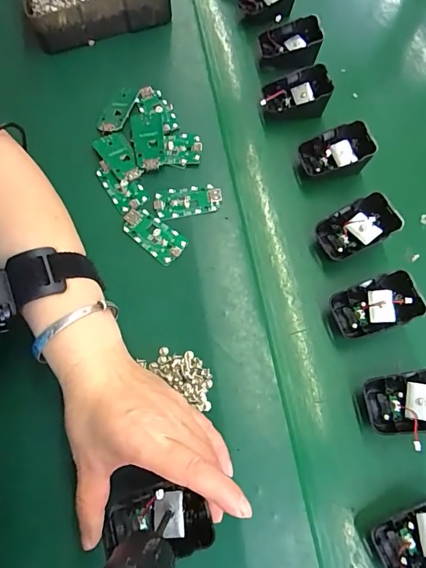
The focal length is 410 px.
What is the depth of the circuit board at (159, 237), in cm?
38.4
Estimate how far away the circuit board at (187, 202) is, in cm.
39.9
